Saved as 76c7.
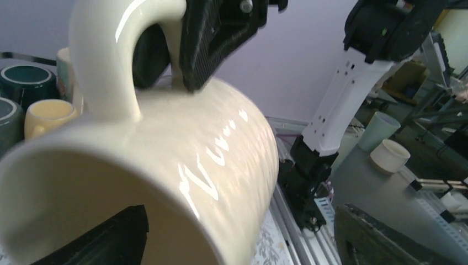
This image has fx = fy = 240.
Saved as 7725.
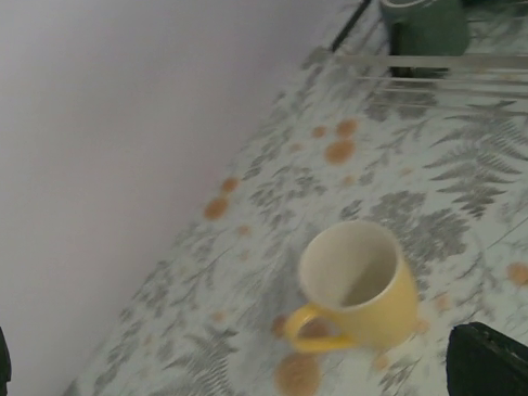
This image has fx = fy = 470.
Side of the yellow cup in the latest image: right.
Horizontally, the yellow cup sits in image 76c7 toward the left.
